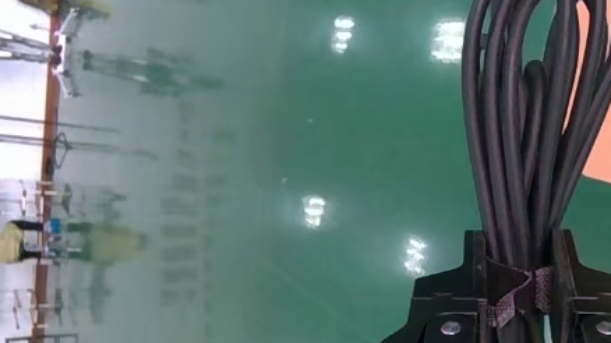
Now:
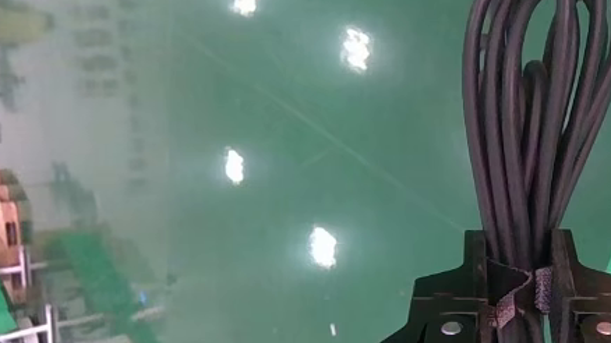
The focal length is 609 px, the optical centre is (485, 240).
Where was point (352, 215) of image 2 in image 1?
out of view
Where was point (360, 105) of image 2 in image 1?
out of view
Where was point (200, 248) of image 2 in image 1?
out of view
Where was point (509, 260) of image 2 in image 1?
on the gripper
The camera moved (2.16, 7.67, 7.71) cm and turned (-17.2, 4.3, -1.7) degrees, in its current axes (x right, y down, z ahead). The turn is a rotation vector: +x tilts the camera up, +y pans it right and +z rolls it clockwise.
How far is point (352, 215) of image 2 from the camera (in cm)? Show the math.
Same point in image 1: out of view, so can't triangulate
Depth ≈ 67.3 cm
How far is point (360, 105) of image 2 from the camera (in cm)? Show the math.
Same point in image 1: out of view, so can't triangulate
Depth ≈ 62.0 cm
